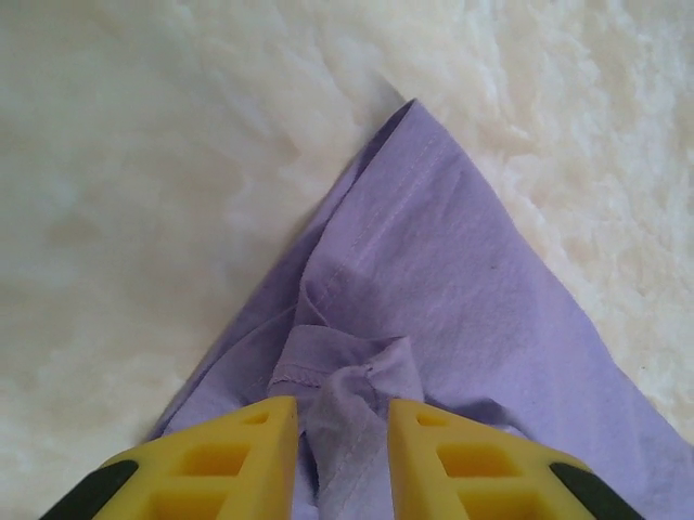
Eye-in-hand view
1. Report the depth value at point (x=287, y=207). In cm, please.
16.4 cm.
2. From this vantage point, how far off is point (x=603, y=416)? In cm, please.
22.5 cm.
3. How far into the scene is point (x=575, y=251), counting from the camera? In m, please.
0.244 m.
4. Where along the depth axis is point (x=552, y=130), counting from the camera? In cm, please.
24.2 cm.
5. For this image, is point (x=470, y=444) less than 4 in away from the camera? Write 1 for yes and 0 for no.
1
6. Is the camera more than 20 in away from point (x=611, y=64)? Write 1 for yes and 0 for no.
0
